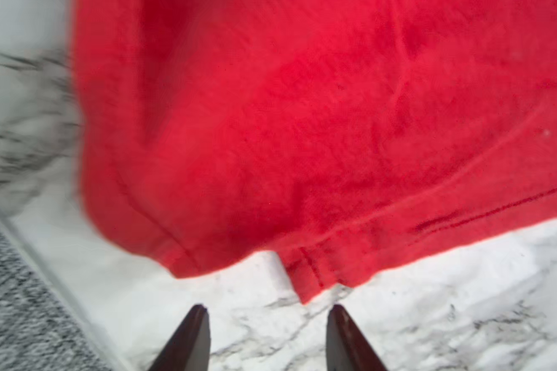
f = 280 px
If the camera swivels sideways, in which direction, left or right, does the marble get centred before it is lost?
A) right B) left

A

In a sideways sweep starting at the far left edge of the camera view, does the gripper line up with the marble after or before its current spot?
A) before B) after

B

